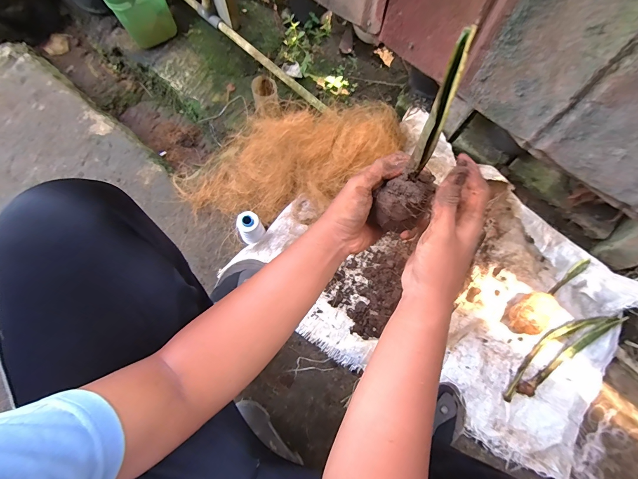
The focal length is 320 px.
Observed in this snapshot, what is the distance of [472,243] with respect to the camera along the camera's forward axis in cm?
32.0

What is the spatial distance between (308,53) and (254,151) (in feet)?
1.25

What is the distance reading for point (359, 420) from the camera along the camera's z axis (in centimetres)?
31.7

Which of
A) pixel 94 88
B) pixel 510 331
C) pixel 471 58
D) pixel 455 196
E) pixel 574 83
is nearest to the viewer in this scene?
pixel 455 196

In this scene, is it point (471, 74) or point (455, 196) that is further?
point (471, 74)

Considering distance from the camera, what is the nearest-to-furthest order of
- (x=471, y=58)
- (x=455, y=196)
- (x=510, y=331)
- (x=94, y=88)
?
(x=455, y=196)
(x=471, y=58)
(x=510, y=331)
(x=94, y=88)

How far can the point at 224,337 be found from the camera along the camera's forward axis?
34.7 centimetres

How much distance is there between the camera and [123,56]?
0.98m

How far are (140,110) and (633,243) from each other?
139.8 cm

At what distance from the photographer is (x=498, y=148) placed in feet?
2.71

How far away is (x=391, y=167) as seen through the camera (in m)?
0.33

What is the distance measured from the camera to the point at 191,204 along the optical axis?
0.79 meters

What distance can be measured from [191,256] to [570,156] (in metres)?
0.81

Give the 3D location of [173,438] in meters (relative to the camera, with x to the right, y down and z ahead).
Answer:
(-0.149, 0.204, 0.320)

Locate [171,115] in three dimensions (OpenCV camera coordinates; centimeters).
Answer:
(-49.0, -41.2, 104.6)

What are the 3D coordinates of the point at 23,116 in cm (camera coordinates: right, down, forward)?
(-81.6, -33.9, 86.4)

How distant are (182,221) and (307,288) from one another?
21.74 inches

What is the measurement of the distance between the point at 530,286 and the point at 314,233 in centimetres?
66.9

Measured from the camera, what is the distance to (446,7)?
54.0 centimetres

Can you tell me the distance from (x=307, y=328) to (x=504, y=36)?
660 millimetres

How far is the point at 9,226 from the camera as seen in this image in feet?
0.98

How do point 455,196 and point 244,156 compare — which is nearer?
point 455,196

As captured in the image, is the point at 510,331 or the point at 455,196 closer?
the point at 455,196
